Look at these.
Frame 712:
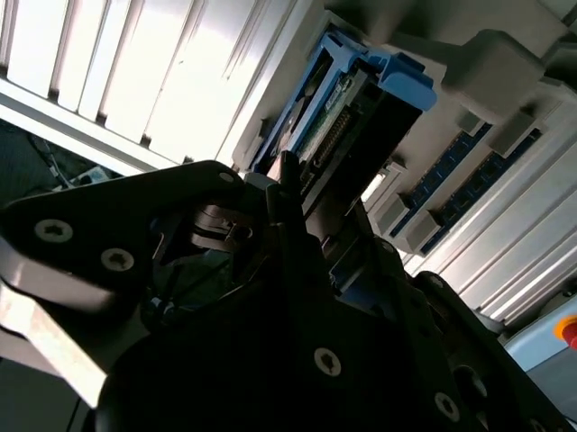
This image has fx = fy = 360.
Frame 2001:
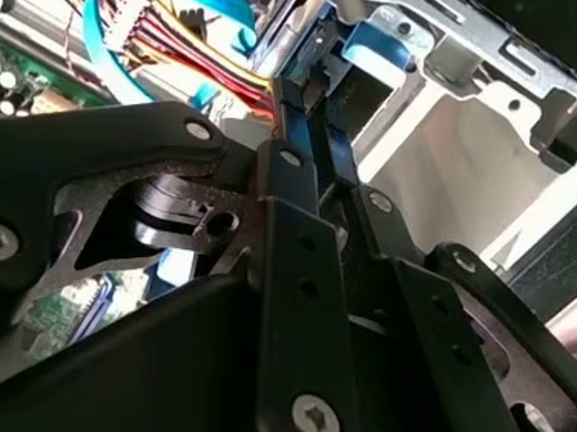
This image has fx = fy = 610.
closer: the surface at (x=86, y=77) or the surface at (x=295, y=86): surface at (x=295, y=86)
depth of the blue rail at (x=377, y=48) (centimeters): 14.4
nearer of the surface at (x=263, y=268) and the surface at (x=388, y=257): surface at (x=263, y=268)
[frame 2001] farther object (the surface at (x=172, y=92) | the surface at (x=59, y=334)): surface at (x=59, y=334)
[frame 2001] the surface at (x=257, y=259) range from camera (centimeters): 9.0
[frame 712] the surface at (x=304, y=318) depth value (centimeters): 7.4
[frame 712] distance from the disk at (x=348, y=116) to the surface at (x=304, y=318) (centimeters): 8.1
